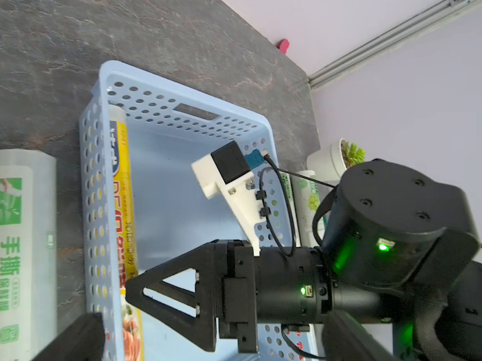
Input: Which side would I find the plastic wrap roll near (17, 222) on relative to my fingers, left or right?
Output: left
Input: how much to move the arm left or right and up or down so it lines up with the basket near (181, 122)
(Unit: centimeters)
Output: left: 3.3 cm / up: 0.0 cm
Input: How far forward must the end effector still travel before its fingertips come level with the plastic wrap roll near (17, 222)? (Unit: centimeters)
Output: about 8.5 cm
